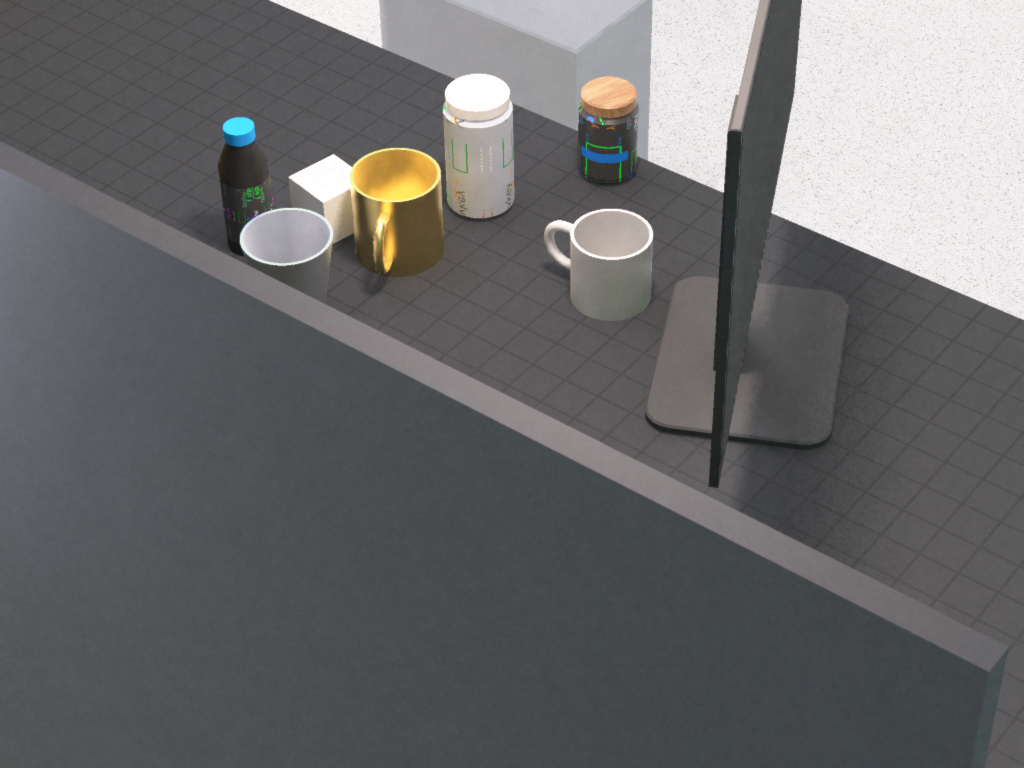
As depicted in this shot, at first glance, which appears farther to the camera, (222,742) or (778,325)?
(778,325)

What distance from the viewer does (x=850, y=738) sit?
115.9 centimetres

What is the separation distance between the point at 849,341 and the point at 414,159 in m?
0.46

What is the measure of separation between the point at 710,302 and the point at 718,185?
1671mm

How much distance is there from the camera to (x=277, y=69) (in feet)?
8.00

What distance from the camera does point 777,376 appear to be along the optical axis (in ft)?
6.65

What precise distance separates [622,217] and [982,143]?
1875 mm

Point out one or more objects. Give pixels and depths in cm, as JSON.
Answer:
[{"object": "jar", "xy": [608, 130], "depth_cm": 221.7}, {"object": "monitor", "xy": [782, 317], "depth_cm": 209.0}]

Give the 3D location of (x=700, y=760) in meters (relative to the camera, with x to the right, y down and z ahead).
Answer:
(0.108, 0.216, 1.259)

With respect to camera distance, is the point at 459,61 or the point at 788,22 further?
the point at 459,61

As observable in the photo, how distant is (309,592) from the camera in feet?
4.71

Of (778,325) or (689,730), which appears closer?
(689,730)

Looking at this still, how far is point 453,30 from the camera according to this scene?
3.56 m

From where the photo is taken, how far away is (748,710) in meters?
1.20

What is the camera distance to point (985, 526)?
1894 mm

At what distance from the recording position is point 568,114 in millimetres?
3500

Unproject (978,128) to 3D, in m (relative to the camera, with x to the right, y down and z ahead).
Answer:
(0.820, -0.449, 3.863)

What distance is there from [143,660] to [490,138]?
0.72 m
